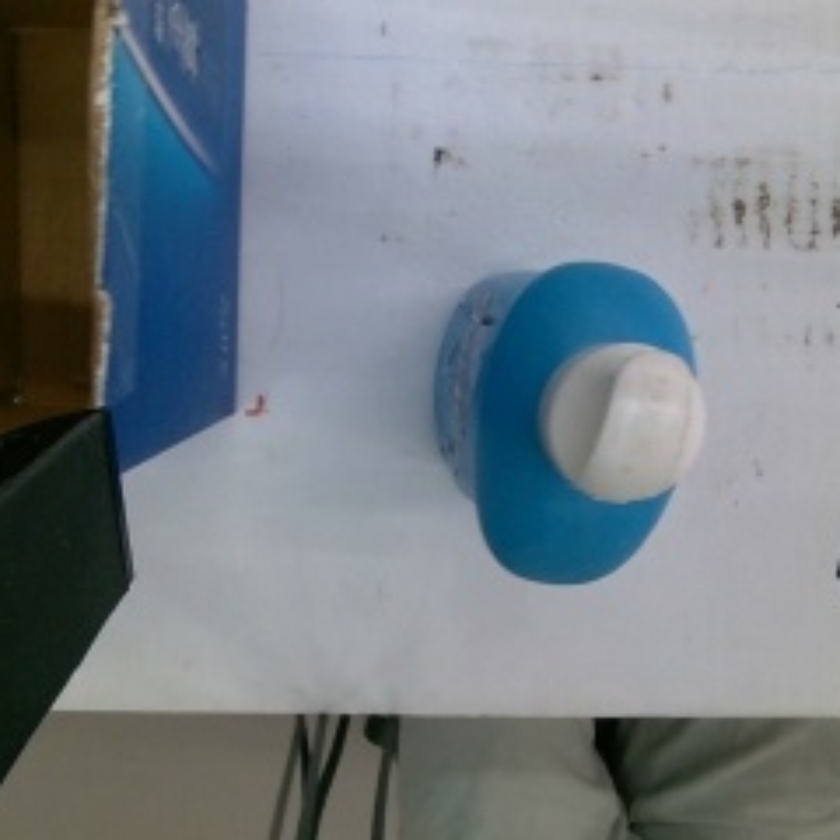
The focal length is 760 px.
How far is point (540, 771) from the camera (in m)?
0.511
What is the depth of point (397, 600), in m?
0.357
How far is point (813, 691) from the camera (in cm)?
37.1
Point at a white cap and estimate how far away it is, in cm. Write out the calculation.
Pixel: (624, 400)
Opposite edges: (543, 438), (701, 406)
Size in pixels = √((701 - 543)² + (438 - 406)²) = 161 px
Actual size ≈ 3.1 cm
Depth = focal length · actual size / size in pixels = 760 · 3.1 / 161 = 14.6 cm
